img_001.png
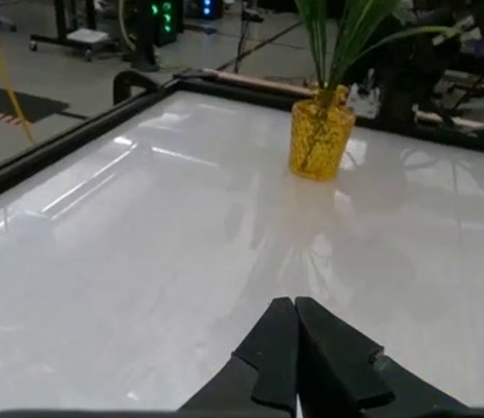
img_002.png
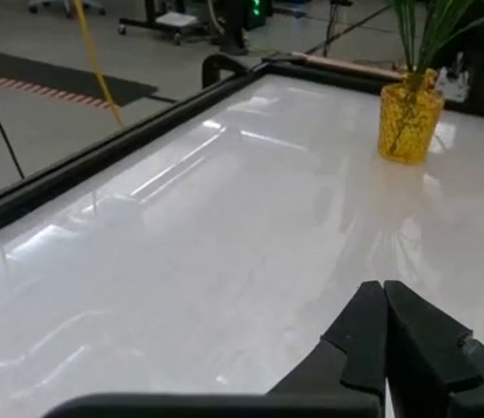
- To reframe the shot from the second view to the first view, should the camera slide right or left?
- right
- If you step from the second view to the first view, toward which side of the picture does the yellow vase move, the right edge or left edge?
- left edge
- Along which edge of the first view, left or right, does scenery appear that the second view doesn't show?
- right
